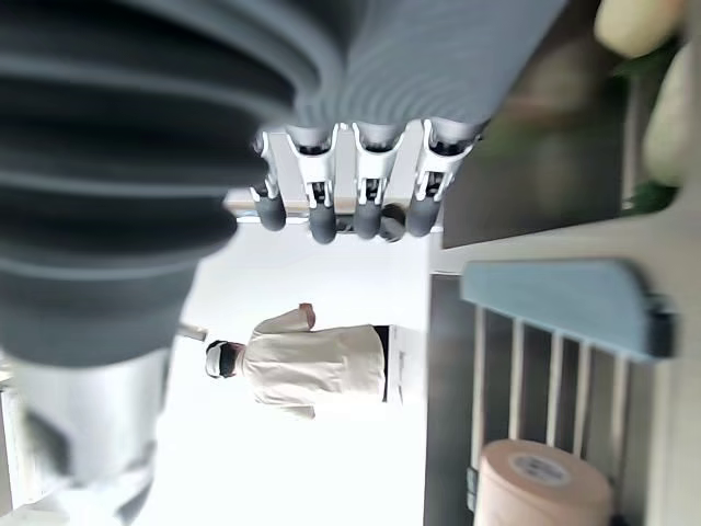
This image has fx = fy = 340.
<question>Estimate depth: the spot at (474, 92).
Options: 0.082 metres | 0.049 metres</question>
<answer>0.082 metres</answer>
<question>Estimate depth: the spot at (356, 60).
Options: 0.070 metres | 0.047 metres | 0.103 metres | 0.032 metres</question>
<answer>0.070 metres</answer>
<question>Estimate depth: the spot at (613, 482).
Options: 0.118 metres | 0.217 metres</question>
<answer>0.217 metres</answer>
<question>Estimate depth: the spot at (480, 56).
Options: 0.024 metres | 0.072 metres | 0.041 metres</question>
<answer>0.072 metres</answer>
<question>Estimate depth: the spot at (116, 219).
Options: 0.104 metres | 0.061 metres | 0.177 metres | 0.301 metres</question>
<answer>0.061 metres</answer>
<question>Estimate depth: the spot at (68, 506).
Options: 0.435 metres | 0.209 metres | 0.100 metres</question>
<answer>0.100 metres</answer>
